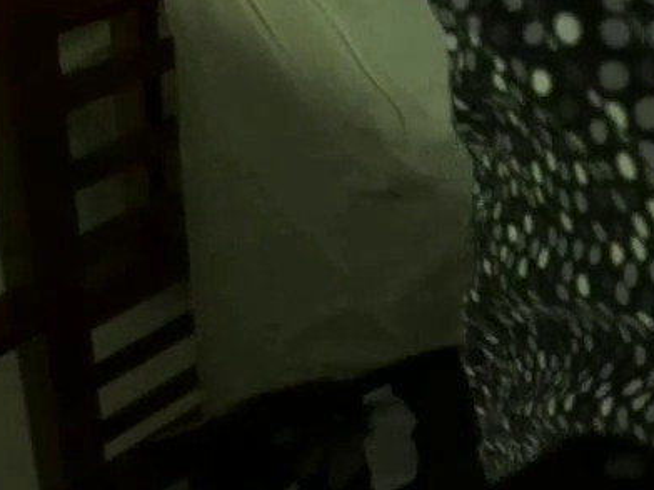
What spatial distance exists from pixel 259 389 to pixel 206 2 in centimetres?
39.3

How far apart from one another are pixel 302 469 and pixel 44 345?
272mm

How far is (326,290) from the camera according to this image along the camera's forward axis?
1.078 m

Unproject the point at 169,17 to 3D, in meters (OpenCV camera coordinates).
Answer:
(-0.132, -0.200, 1.123)

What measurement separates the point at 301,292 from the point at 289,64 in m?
0.216

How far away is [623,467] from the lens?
0.116m

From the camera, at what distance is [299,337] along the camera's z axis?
3.746ft

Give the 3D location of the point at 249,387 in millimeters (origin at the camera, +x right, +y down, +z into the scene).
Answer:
(-73, 143, 1266)

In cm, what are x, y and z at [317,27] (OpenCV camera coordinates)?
(-0.4, -16.7, 95.7)

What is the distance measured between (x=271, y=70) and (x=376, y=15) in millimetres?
146

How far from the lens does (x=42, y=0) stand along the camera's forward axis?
1081 millimetres

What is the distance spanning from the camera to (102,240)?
1231mm

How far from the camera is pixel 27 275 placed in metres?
1.193

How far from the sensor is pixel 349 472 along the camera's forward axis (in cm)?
111.0

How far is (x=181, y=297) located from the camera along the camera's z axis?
4.283 feet

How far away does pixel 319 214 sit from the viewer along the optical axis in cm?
104.1
